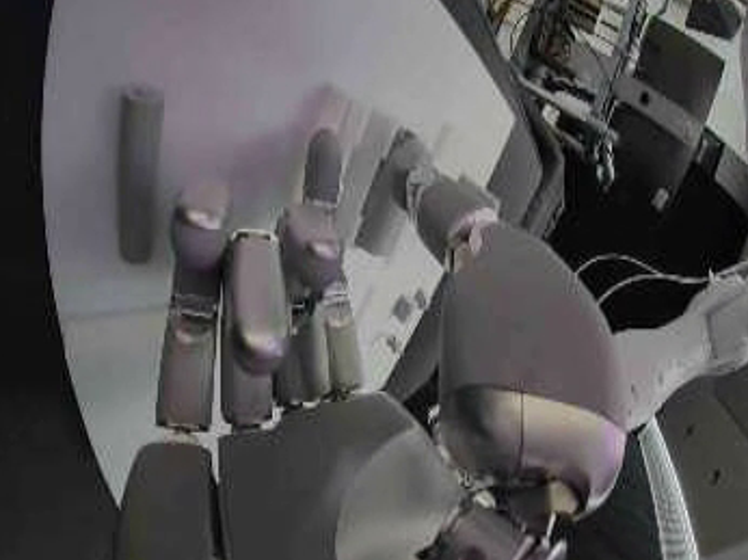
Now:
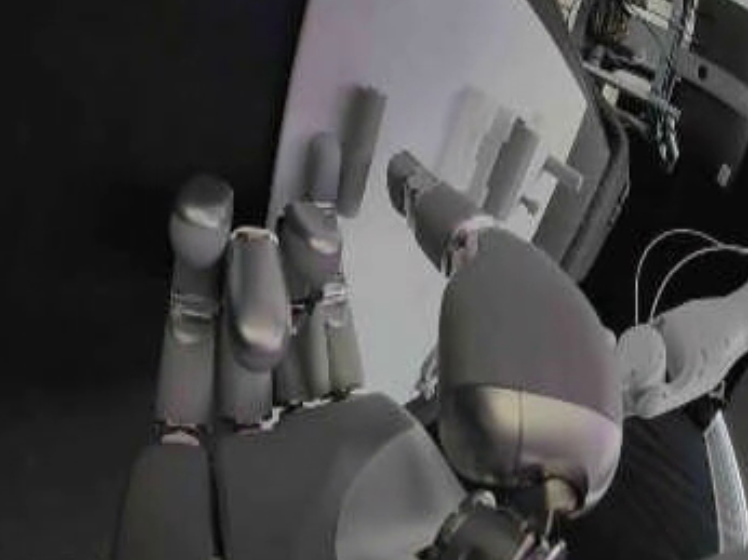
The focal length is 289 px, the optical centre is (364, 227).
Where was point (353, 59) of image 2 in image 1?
[135, 54]
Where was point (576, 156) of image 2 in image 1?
[502, 174]
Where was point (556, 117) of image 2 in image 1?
[479, 133]
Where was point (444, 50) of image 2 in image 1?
[286, 37]
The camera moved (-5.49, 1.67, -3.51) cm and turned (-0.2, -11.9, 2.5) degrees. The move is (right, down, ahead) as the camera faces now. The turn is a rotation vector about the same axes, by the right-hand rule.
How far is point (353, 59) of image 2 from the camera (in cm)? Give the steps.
Match in image 1: (135, 54)
Lens distortion: too large to triangulate
Estimated depth ≈ 11.8 cm
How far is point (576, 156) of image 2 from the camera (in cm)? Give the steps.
Match in image 1: (502, 174)
Lens distortion: too large to triangulate
Estimated depth ≈ 37.0 cm
